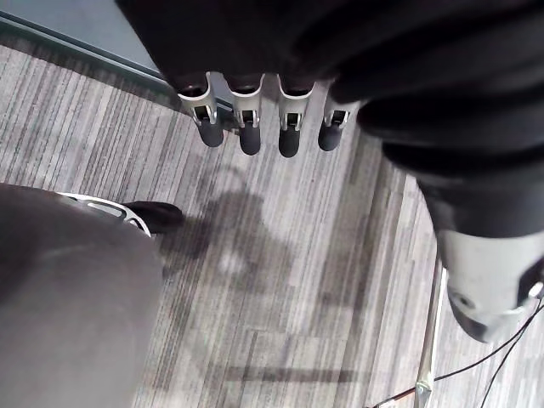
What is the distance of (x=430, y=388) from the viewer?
618mm

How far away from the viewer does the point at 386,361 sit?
786 millimetres

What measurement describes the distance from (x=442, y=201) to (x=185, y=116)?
0.605 m

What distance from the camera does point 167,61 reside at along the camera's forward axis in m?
0.081

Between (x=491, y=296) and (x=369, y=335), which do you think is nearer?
(x=491, y=296)

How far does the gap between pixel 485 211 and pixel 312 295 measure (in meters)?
0.657

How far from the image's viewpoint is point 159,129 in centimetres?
56.4

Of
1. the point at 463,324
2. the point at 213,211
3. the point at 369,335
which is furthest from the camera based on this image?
the point at 369,335

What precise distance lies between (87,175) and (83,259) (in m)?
0.522

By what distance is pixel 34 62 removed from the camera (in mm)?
487

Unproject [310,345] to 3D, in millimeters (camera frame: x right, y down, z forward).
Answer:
(84, 357, 693)

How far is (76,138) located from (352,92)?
2.035ft

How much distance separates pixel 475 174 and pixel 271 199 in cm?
59.1

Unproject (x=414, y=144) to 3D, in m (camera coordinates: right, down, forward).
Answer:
(0.038, -0.019, 0.072)

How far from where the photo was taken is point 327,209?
708mm

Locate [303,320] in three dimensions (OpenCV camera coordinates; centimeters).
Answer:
(6.3, 28.5, 68.3)

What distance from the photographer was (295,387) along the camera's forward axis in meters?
0.681

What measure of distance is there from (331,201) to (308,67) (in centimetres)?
65.6

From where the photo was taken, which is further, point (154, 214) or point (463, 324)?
point (154, 214)

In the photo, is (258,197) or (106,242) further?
(258,197)

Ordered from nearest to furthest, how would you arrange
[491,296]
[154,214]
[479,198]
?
[479,198] < [491,296] < [154,214]

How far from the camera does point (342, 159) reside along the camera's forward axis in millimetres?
730

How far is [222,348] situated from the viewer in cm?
60.9
